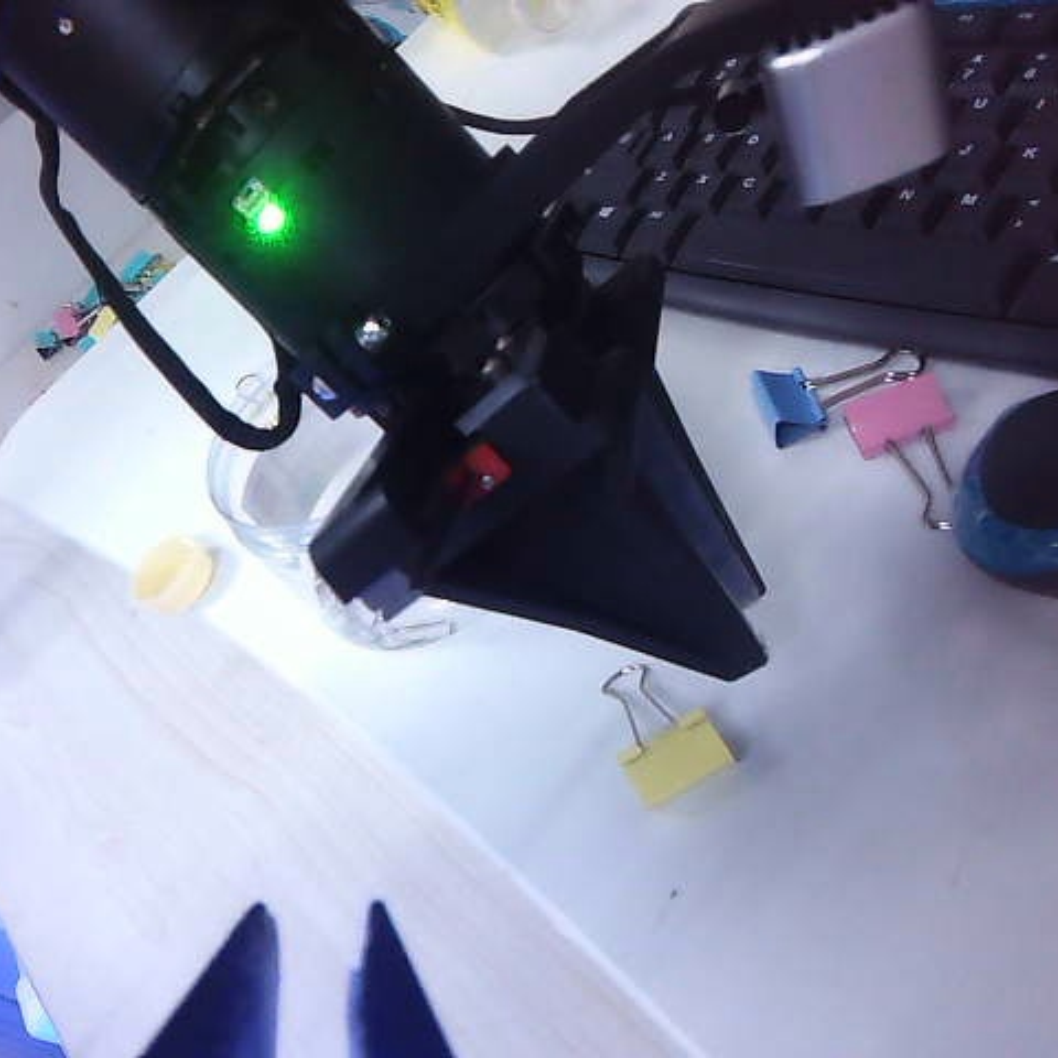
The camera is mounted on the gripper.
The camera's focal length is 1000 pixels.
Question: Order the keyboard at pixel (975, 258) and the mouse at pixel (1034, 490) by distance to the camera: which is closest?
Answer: The mouse sits closer.

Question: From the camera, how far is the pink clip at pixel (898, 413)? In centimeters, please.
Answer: Around 29 centimeters.

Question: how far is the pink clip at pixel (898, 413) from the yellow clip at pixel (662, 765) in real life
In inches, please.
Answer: They're about 5 inches apart.

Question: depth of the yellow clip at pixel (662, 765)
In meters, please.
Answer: I'd say 0.26 meters.

